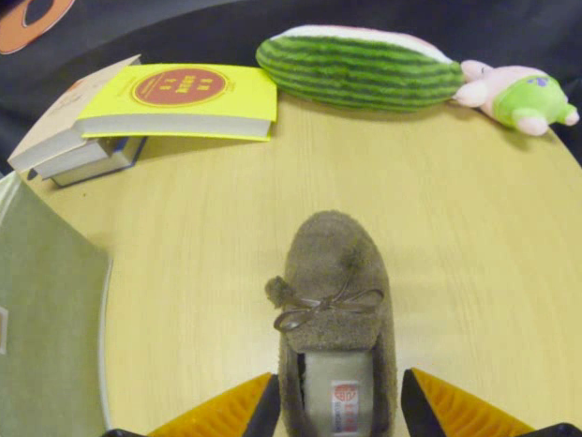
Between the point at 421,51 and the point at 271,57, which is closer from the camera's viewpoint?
the point at 421,51

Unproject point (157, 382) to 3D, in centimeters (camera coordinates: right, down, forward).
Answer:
(-13.8, 17.2, 23.9)

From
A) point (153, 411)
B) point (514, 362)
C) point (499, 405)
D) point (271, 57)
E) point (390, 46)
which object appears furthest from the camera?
point (271, 57)

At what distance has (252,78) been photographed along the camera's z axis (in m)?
0.447

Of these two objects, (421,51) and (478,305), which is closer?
(478,305)

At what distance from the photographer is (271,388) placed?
12.6 cm

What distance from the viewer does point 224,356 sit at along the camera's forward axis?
0.812ft

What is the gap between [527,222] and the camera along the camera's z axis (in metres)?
0.286

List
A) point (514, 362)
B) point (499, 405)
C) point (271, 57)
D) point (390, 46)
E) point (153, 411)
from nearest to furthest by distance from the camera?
point (499, 405) < point (514, 362) < point (153, 411) < point (390, 46) < point (271, 57)

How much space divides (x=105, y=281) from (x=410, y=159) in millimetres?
404

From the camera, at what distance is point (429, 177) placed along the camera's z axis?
0.339 metres

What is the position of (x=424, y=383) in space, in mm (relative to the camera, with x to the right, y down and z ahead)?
(60, 86, 112)

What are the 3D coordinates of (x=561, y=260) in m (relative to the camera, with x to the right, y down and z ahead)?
(0.309, 0.041, 0.250)

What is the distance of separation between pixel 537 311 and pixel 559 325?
0.037 metres

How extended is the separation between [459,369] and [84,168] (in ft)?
1.833

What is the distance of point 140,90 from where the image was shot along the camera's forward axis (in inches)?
14.55

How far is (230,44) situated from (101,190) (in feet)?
1.378

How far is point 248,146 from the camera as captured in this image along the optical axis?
0.405 meters

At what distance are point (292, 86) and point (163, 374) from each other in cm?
44.0

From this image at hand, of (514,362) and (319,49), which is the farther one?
(319,49)

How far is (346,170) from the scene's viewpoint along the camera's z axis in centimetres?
35.7

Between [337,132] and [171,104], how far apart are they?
0.228 metres

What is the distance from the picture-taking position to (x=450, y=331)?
231 mm
